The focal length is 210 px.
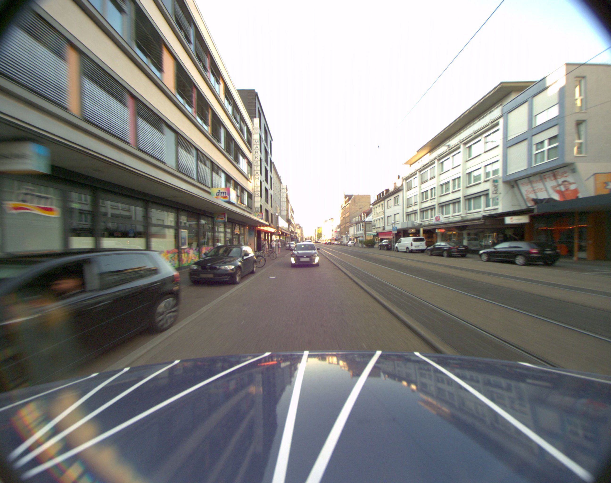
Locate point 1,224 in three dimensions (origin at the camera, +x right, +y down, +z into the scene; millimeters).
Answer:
(-6555, -409, 4605)

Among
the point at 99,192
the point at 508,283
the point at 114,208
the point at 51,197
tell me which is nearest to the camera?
the point at 51,197

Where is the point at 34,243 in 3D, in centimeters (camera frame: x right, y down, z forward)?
(-655, 0, 517)

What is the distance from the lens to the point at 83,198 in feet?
20.5

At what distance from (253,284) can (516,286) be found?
910 cm

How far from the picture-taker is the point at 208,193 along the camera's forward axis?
14146 mm

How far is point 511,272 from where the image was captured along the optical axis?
1069cm

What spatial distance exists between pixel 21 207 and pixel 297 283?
24.7 ft

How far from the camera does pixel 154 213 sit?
32.2 feet

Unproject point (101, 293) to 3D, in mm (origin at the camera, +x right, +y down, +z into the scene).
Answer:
(-2698, 643, 2816)

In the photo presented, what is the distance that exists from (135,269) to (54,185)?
4.74 metres

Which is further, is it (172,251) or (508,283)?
(172,251)

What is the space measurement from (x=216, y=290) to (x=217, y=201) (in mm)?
5712

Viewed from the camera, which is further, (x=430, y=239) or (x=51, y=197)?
(x=430, y=239)

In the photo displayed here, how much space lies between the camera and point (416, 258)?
18.7m

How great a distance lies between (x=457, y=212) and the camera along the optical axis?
2418cm

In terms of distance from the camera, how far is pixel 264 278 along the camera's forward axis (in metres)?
9.84

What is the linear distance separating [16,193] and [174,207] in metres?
5.42

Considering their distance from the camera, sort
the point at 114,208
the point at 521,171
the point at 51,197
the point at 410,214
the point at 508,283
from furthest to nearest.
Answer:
the point at 410,214, the point at 521,171, the point at 114,208, the point at 508,283, the point at 51,197

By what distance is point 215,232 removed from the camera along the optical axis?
15001 mm

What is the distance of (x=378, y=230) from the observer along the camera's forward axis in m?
49.8

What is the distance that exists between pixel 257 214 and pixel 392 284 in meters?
21.4

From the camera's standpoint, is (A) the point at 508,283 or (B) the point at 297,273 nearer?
(A) the point at 508,283
